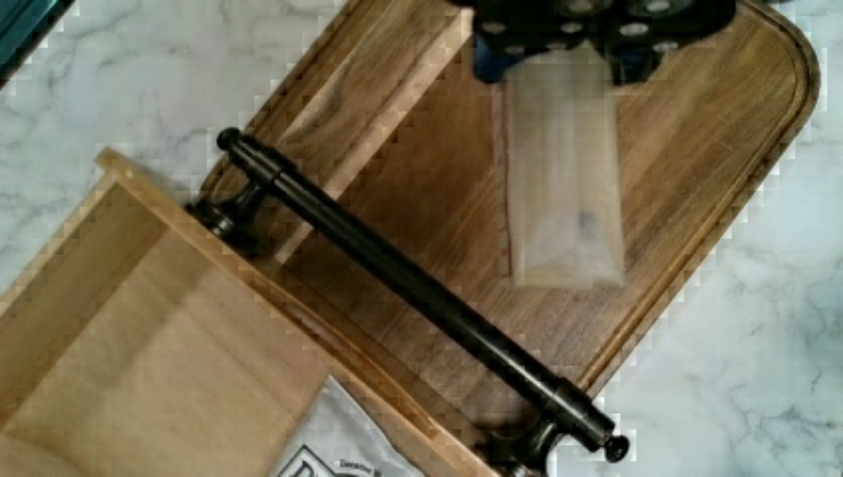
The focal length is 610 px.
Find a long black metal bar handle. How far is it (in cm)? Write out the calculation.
Location: (551, 392)
Edge pixels: (221, 133), (625, 452)
Span in pixels = √((625 − 221)² + (452 − 133)²) = 515 px
True span ≈ 30.8 cm
Depth = focal length × true span / span in pixels = 610 × 30.8 / 515 = 36.5 cm
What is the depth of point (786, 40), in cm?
43.0
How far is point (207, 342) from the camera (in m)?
0.430
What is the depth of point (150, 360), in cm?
43.4
